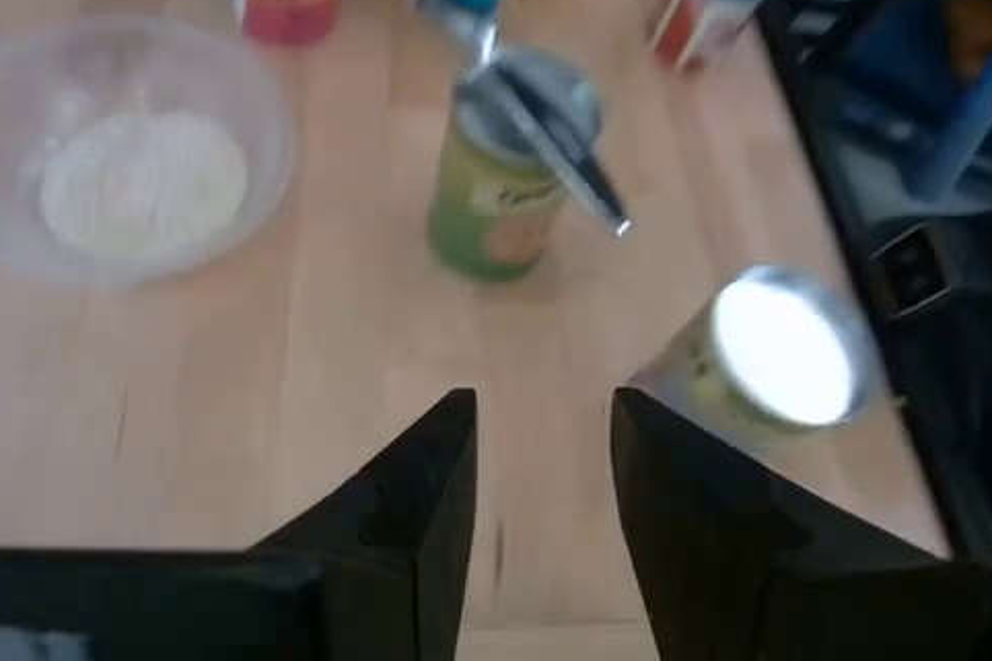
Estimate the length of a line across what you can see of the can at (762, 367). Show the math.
Actual size ≈ 6.0 cm
Edges: (704, 307), (822, 428)
Apparent size = √((822 − 704)² + (428 − 307)²) = 169 px
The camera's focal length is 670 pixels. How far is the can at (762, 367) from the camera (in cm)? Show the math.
Depth = focal length × actual size / apparent size = 670 × 6.0 / 169 = 23.8 cm
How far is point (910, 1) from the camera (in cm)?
109.9
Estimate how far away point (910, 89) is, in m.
1.00
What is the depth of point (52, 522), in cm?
26.5
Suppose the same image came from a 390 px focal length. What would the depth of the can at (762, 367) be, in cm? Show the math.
Depth = focal length × actual size / apparent size = 390 × 6.0 / 169 = 13.8 cm
